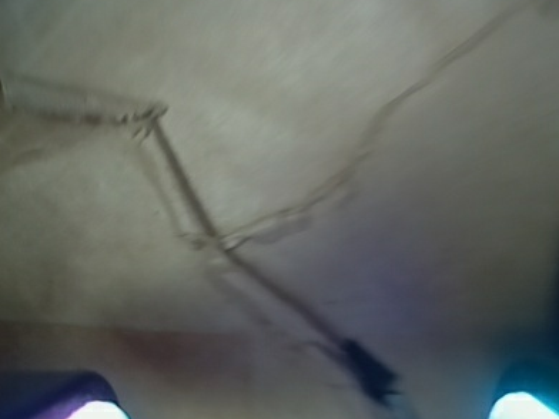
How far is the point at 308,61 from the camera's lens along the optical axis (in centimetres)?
9.8

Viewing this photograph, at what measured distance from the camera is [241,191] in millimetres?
103

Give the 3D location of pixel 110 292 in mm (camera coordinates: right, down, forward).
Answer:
(-40, 19, 109)

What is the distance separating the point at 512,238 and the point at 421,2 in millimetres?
52

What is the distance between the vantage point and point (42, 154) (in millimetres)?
107

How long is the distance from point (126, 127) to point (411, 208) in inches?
2.53

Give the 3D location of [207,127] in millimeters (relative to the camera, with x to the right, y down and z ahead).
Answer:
(-15, -18, 102)

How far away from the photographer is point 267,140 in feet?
0.33

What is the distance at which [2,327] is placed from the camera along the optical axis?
114 millimetres

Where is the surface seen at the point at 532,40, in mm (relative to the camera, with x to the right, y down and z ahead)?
(50, -34, 92)

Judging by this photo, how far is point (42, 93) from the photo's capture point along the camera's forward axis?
0.10 metres

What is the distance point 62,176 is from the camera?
0.11 meters

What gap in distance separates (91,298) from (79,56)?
55 mm

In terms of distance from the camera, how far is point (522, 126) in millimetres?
95

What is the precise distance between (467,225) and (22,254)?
102 mm

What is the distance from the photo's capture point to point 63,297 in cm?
11.1

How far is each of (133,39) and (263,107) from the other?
32mm

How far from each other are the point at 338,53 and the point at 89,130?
0.06 m
